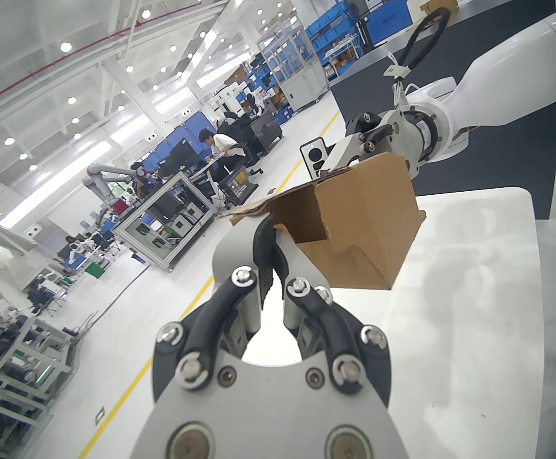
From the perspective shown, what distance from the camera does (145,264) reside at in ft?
12.52

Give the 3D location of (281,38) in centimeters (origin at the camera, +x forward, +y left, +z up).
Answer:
(453.2, -23.9, 442.5)

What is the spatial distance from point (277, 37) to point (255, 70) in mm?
1692

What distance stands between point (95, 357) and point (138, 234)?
1635 millimetres

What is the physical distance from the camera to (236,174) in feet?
10.01

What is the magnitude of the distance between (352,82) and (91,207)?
865.2 centimetres

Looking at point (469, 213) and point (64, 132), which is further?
point (64, 132)

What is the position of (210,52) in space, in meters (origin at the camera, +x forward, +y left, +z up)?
(6.955, 2.103, 6.280)

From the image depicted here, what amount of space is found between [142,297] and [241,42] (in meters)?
9.00

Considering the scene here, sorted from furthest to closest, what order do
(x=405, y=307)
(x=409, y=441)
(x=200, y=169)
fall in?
(x=200, y=169) → (x=405, y=307) → (x=409, y=441)

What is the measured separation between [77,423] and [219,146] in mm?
3609

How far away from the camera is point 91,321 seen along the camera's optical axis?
3415 millimetres

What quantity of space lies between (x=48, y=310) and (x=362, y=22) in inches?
474.30

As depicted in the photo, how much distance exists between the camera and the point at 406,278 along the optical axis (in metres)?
0.37

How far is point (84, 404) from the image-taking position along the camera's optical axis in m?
1.89

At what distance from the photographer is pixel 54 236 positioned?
20.751ft

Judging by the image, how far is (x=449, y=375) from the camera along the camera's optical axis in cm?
24.9

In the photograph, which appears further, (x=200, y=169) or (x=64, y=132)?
(x=64, y=132)

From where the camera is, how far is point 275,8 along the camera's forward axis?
6.81 m

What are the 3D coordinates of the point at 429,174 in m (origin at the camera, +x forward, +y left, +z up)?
(0.913, -0.722, 0.259)

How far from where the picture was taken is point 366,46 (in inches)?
185.11

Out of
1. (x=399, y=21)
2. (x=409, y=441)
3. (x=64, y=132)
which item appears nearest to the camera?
(x=409, y=441)

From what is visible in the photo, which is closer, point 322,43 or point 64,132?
point 322,43
